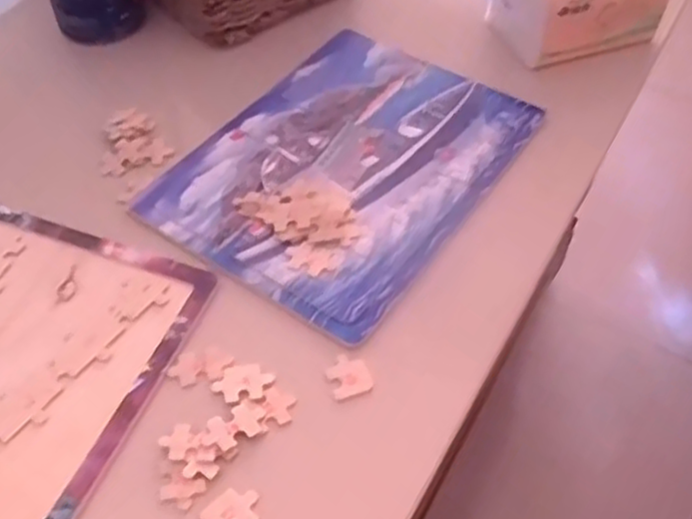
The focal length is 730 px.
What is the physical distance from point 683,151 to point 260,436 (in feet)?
5.281

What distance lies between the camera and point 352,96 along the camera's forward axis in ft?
2.178

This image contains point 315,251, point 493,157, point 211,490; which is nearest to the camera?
point 211,490

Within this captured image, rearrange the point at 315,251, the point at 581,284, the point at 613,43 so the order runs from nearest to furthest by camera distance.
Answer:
1. the point at 315,251
2. the point at 613,43
3. the point at 581,284

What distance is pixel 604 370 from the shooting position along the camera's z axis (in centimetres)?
121.5

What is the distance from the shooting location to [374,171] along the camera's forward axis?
60.9cm

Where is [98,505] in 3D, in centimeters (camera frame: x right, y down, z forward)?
(-14.4, 14.3, 42.6)

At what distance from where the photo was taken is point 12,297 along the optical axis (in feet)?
1.699

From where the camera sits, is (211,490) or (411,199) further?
(411,199)

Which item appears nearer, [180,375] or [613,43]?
[180,375]

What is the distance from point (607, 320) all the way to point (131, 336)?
928 millimetres

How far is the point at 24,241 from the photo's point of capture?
547 millimetres

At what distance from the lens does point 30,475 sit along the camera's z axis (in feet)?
1.433

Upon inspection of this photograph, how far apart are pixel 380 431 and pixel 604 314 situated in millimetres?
863

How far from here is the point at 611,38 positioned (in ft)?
2.191

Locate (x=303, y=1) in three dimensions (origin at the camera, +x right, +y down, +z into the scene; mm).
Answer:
(-43, -258, 732)

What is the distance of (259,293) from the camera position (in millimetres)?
520

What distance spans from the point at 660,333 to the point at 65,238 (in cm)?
99.2

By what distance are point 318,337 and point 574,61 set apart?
37.6 centimetres

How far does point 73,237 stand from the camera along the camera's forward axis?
0.552 meters

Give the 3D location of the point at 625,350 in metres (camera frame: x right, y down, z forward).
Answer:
(0.464, 0.152, 1.216)

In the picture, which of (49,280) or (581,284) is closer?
(49,280)

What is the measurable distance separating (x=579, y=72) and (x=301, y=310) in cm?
37.0
